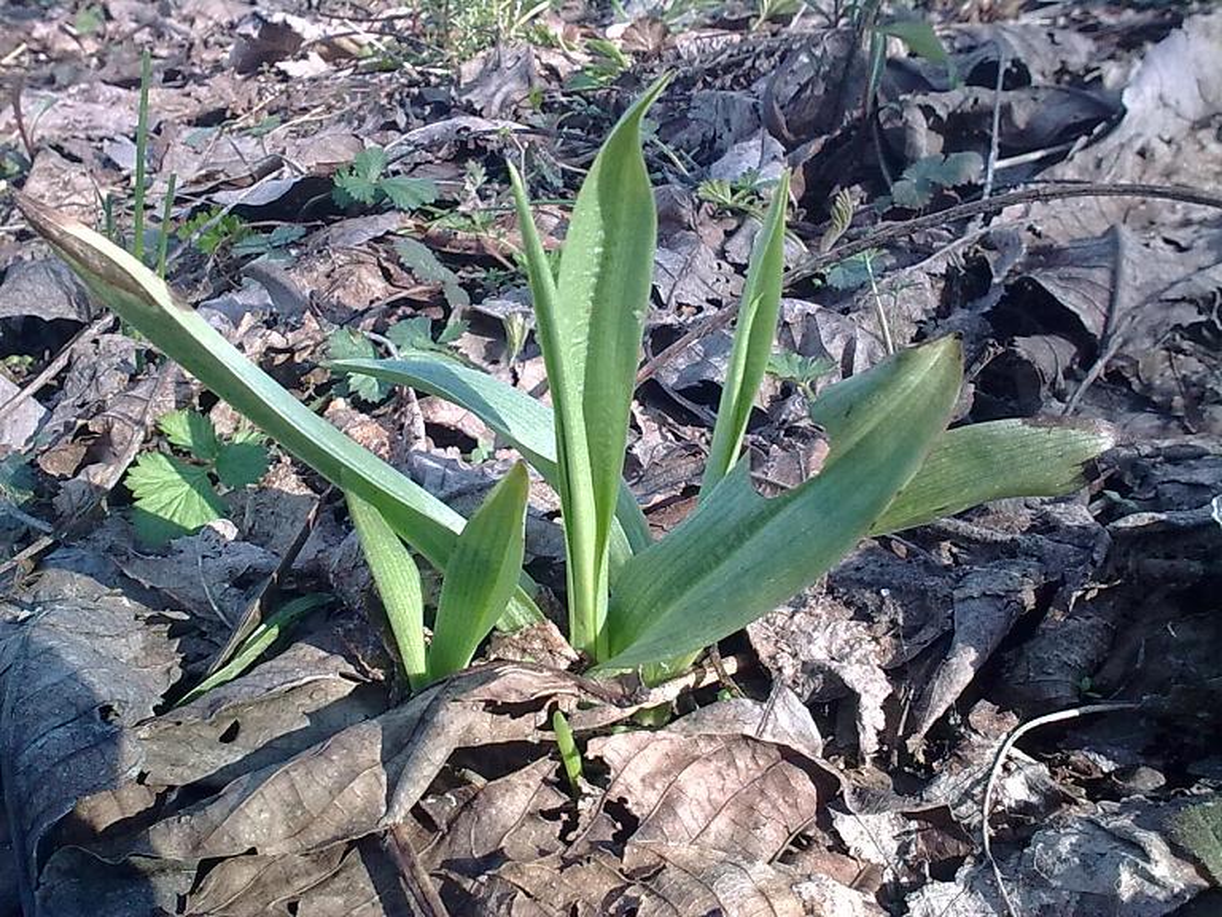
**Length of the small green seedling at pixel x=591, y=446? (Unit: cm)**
Roughly 23 cm at its longest.

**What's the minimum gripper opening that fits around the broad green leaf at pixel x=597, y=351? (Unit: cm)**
About 2 cm, judging by the image.

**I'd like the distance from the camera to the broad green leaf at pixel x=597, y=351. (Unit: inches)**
The broad green leaf at pixel x=597, y=351 sits about 12 in away.

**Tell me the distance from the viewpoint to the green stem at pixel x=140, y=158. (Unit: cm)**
It's about 46 cm away.

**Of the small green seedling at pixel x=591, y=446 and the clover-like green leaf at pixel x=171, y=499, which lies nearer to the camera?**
The small green seedling is closer.

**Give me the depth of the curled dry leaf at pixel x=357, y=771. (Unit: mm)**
Approximately 306 mm.

